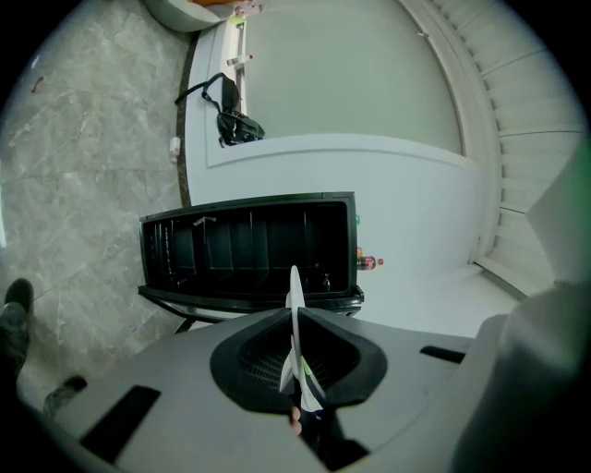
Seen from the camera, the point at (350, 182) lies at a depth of 30.4 in.
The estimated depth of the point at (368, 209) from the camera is 31.0 in.
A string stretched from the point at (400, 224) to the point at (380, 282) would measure 16.1 in.
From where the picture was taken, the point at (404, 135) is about 27.5 in away.
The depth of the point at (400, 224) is 31.0 in.
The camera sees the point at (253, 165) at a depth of 30.6 in.
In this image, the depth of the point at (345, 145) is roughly 28.6 in.
